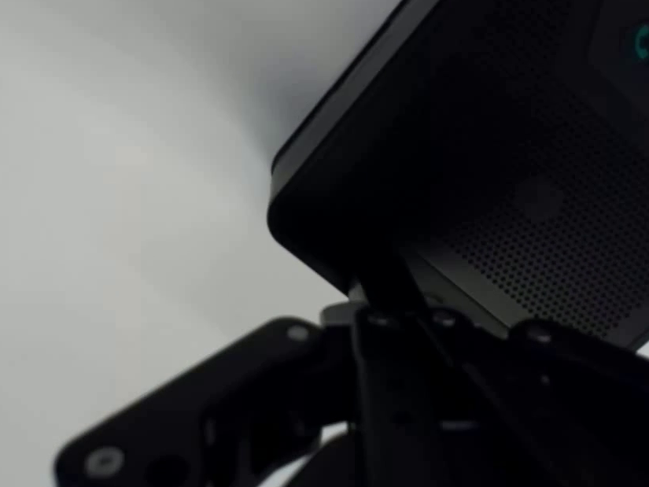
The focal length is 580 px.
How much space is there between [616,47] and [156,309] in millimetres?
202

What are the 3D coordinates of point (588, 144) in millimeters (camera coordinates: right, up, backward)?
(74, 28, -170)

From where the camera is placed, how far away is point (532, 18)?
0.159 metres

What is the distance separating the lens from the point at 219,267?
0.255 meters

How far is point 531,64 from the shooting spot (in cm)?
16.3

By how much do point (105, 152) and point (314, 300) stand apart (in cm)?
11.2

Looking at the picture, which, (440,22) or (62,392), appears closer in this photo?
(440,22)

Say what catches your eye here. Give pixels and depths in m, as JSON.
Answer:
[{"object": "black speaker box", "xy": [551, 204], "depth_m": 0.175}, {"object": "green call button", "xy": [646, 41], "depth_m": 0.162}]

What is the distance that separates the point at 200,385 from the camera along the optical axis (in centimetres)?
10.2

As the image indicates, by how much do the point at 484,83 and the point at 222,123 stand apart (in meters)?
0.112

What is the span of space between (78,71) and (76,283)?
9.5 centimetres

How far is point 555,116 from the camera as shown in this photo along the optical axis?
0.167 metres

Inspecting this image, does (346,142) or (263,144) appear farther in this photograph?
(263,144)

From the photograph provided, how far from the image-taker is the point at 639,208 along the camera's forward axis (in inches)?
6.94

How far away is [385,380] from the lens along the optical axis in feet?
0.329

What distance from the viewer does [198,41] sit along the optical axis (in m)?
0.224

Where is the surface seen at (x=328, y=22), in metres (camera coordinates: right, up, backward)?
(0.001, 0.086, -0.223)

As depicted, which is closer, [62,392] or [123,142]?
[123,142]
